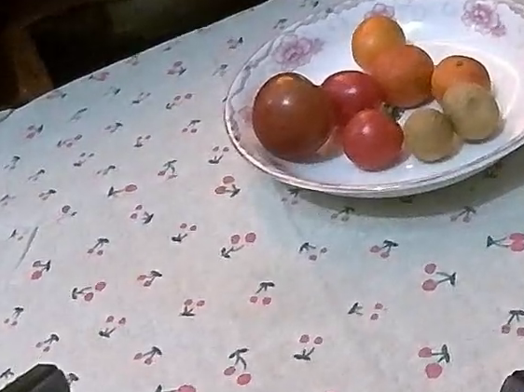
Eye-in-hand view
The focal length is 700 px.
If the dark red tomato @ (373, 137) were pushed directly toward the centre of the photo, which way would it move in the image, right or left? Left
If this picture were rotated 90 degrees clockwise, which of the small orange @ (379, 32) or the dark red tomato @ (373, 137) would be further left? The dark red tomato
